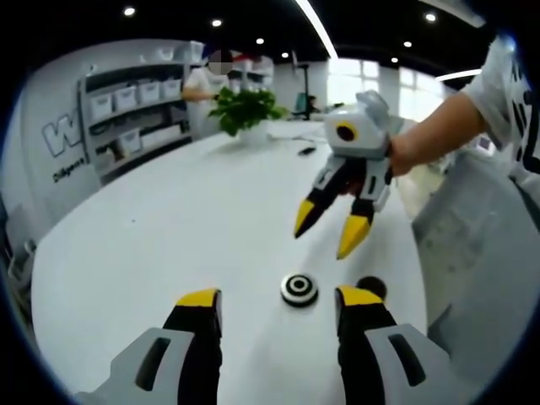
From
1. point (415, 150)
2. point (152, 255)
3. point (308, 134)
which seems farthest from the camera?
point (308, 134)

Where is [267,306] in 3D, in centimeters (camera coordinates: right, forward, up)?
(-1.0, 18.3, -11.4)

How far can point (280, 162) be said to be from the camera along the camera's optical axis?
59.2 cm

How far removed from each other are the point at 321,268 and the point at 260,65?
454.4 cm

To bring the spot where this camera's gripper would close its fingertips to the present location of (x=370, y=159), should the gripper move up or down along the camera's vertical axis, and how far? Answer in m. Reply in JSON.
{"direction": "up", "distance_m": 0.118}

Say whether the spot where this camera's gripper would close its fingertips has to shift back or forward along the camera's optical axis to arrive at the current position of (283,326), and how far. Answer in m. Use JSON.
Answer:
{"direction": "forward", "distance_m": 0.045}

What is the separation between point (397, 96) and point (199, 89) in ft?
16.348

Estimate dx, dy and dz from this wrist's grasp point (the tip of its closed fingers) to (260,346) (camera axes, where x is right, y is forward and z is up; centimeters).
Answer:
(-1.9, 2.6, -8.3)

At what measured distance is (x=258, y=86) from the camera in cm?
350.9

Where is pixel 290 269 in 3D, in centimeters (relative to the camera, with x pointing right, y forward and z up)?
(2.0, 22.9, -8.3)

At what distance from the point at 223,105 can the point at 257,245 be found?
684 mm

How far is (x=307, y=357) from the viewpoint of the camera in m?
0.129

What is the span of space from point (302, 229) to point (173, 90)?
7.892ft

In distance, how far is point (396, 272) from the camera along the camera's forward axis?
0.201 meters

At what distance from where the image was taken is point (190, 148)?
97.7 cm

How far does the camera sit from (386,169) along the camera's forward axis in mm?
179

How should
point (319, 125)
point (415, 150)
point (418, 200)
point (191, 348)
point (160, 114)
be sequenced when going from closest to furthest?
1. point (191, 348)
2. point (415, 150)
3. point (319, 125)
4. point (418, 200)
5. point (160, 114)

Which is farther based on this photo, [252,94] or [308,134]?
[308,134]

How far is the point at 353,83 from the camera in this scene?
378.7 centimetres

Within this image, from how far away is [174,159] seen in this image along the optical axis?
2.552 ft

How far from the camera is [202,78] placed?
1.116m

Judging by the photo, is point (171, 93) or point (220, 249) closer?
point (220, 249)

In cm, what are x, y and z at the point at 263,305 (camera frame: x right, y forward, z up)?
(-1.4, 18.4, -11.4)

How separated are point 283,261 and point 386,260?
0.156 meters

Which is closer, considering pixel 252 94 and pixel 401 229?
pixel 401 229

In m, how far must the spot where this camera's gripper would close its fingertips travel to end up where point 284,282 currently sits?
0.081

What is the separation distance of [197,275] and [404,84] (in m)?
5.767
